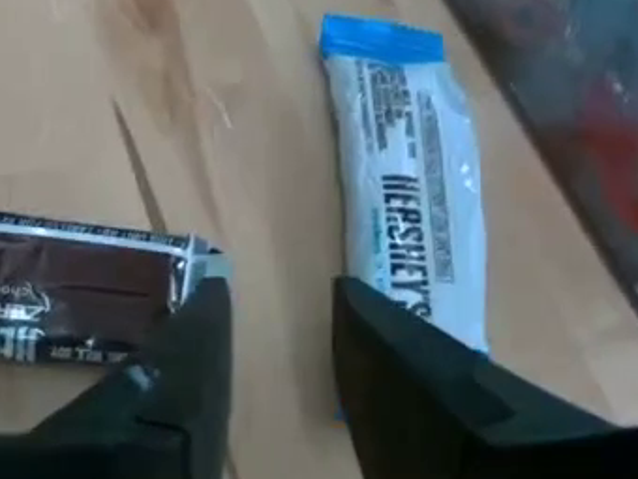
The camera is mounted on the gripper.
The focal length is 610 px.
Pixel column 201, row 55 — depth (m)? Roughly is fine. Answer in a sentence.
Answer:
The camera sees pixel column 201, row 55 at a depth of 0.15 meters.
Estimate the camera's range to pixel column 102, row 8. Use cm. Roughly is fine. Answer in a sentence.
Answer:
The camera is separated from pixel column 102, row 8 by 15 centimeters.
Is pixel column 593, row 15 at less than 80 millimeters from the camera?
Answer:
No
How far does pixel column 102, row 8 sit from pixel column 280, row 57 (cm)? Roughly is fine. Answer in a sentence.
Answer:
The Euclidean distance from pixel column 280, row 57 to pixel column 102, row 8 measures 5 centimeters.
